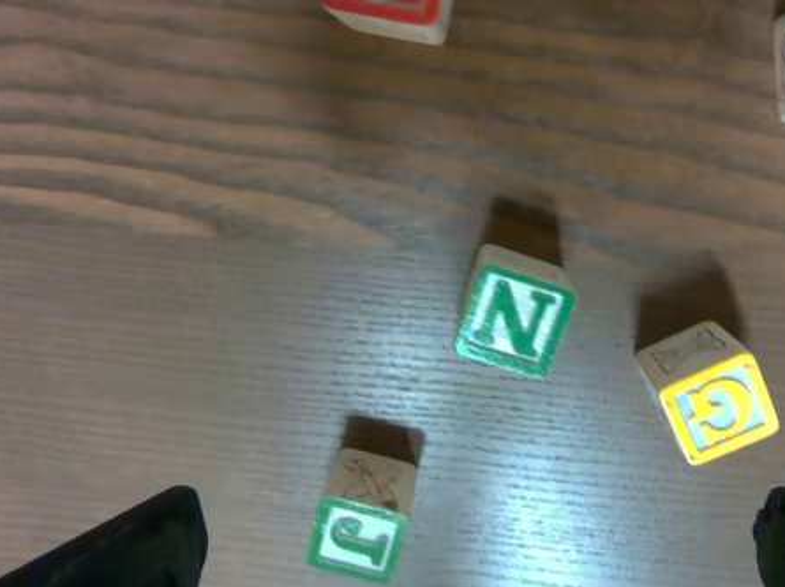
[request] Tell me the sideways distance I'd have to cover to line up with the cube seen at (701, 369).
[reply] For the cube seen at (701, 369): 6.9 cm right.
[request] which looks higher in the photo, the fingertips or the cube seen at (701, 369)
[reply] The cube seen at (701, 369) is higher in the photo.
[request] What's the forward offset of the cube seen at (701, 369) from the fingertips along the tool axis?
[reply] 7.7 cm ahead.
